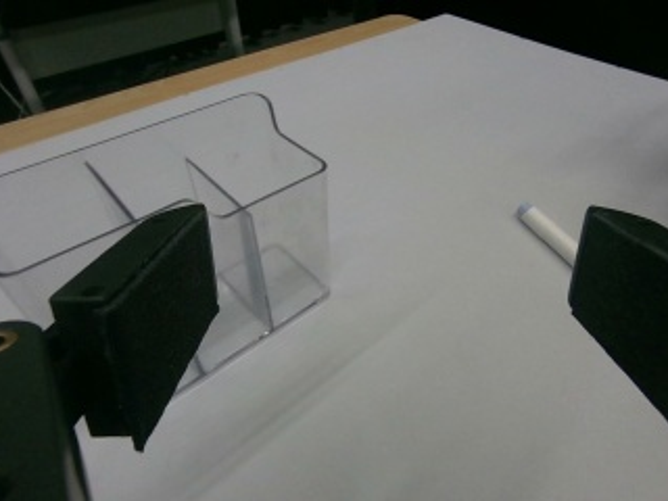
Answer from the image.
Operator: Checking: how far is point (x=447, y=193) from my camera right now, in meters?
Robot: Approximately 0.335 m.
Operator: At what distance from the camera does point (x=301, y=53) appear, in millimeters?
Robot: The camera is 585 mm from point (x=301, y=53).
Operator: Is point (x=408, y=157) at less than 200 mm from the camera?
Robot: No.
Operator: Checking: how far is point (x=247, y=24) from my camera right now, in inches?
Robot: Maybe 94.0 in.
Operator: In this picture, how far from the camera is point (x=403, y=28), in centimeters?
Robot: Around 60.2 cm.
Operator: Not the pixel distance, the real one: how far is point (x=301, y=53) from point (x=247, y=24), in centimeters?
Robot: I'd say 207.0 cm.
